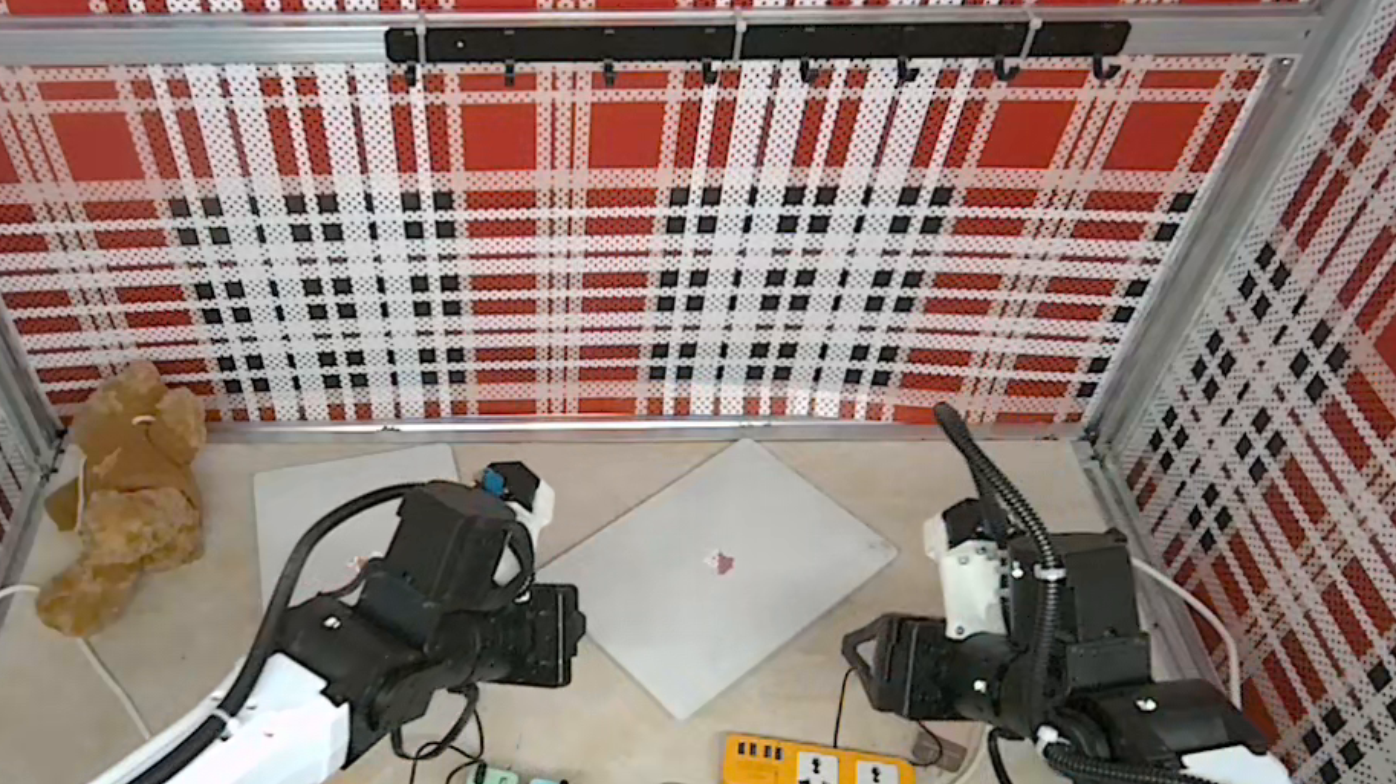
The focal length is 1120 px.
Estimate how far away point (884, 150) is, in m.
1.03
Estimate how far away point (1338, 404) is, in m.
0.93
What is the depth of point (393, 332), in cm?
120.7
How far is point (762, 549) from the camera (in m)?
1.12
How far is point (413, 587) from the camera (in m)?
0.62
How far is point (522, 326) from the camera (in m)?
1.20
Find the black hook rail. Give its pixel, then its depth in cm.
(711, 45), 90.6 cm
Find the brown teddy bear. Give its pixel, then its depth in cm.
(133, 502), 97.1 cm
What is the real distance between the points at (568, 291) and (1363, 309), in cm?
68.4
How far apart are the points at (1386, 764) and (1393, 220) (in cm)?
42.4
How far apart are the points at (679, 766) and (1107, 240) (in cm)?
67.1
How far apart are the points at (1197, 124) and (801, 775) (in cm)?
67.7
